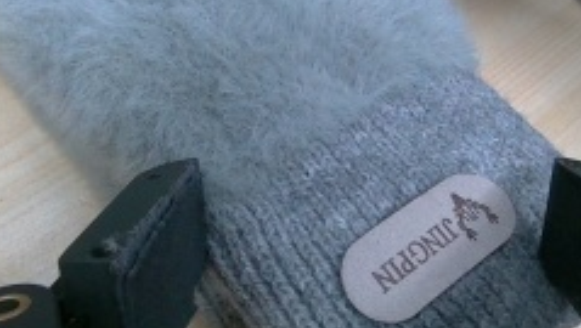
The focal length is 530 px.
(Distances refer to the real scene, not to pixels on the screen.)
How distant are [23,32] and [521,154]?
0.129 meters

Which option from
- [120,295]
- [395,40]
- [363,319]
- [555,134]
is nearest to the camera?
[120,295]

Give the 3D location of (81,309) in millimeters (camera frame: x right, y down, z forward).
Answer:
(-26, 18, 68)

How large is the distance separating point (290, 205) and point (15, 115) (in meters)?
0.102

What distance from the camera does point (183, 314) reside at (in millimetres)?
89

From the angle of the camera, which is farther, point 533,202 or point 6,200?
point 6,200

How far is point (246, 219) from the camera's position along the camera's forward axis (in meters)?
0.103

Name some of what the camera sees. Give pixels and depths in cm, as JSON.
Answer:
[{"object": "oval tan label", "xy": [426, 249], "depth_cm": 9.5}]

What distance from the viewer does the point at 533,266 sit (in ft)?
0.314

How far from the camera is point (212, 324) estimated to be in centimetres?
13.4

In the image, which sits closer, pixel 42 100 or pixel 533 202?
pixel 533 202

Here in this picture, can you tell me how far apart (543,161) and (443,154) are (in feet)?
0.083

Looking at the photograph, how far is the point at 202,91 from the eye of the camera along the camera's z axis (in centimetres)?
12.4

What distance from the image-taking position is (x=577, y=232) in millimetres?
86

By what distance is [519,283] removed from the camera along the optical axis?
0.093 metres

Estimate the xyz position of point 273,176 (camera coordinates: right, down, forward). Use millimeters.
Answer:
(-3, 2, 109)

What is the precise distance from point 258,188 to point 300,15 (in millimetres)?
61

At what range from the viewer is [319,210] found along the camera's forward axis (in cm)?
10.2
